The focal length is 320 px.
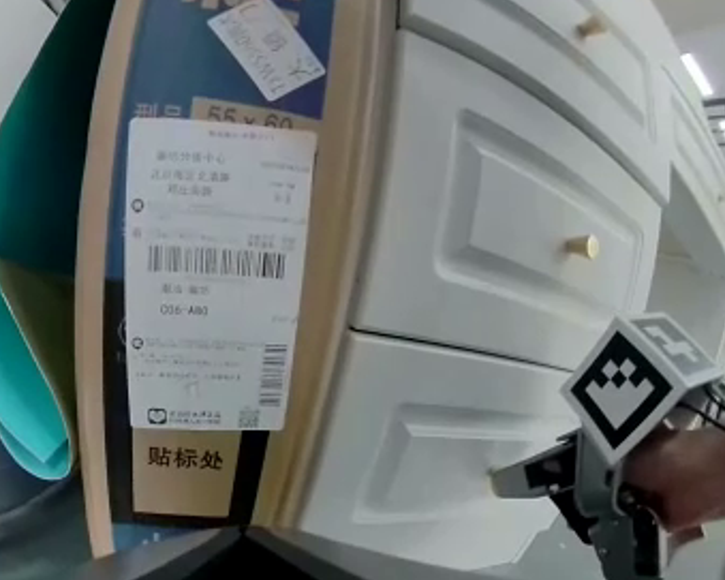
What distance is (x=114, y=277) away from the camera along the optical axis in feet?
0.459

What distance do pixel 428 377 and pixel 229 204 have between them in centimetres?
18.9

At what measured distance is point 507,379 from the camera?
29.3 centimetres

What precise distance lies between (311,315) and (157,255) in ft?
0.310

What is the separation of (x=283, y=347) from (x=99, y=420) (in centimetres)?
12.5

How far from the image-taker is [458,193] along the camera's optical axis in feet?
0.811

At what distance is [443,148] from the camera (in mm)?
239

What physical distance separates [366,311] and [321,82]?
143 millimetres

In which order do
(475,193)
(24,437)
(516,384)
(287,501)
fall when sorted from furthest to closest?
(516,384), (475,193), (287,501), (24,437)

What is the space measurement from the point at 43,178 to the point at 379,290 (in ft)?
0.833

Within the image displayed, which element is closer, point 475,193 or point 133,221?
point 133,221

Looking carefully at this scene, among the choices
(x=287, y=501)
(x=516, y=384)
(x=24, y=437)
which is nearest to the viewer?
(x=24, y=437)

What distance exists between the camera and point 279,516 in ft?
0.662

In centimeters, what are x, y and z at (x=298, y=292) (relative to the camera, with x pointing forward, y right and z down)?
(18.8, -3.6, 0.1)

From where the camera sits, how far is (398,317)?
23.8 cm

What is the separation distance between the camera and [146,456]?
153 mm

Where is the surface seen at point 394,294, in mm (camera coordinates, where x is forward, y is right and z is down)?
(234, 22, 3)

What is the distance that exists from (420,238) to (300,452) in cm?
16.9

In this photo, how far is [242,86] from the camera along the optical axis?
0.163m

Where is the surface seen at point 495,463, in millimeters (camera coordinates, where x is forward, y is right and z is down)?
(309, 144, 163)

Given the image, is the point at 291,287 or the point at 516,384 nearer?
the point at 291,287

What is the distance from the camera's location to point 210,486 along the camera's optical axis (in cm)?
17.5

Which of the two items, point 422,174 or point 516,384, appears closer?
point 422,174
